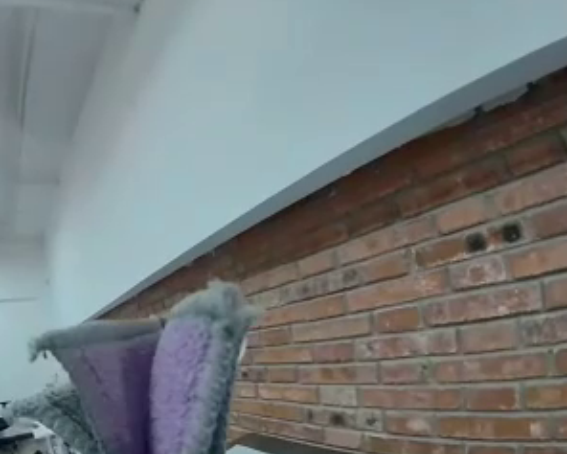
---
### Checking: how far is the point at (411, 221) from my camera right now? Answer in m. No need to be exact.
Its depth is about 0.67 m.

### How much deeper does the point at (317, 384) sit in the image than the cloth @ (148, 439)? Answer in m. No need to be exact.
Something like 0.68 m.

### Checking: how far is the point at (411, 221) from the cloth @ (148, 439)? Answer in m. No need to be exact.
My estimate is 0.69 m.

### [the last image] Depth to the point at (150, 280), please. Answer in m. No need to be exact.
It's 1.20 m away.

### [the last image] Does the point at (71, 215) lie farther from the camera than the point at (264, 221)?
yes

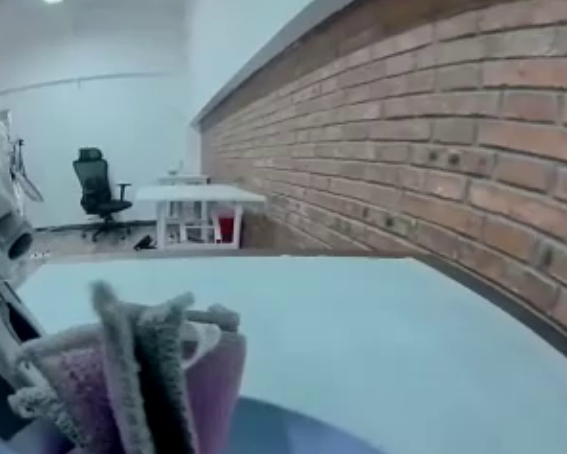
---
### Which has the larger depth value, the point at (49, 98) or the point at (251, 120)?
The point at (49, 98) sits farther back.

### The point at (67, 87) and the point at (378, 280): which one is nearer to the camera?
Should be the point at (378, 280).

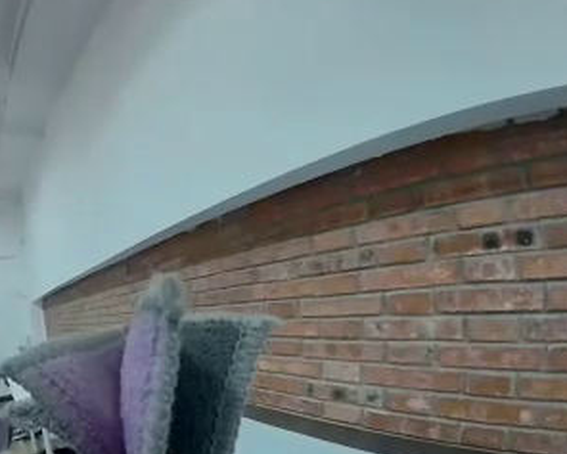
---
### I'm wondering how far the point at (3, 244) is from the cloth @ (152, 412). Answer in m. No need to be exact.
~4.19 m

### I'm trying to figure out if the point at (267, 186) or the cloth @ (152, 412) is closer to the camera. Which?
That would be the cloth @ (152, 412).

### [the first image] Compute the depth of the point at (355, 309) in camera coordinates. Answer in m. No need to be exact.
I'd estimate 0.72 m.

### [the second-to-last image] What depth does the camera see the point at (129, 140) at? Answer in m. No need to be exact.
Its depth is about 3.29 m.

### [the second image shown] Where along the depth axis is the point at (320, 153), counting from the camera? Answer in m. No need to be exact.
I'd say 1.16 m.

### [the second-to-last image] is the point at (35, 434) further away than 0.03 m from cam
yes

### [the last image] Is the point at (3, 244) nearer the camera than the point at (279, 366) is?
no

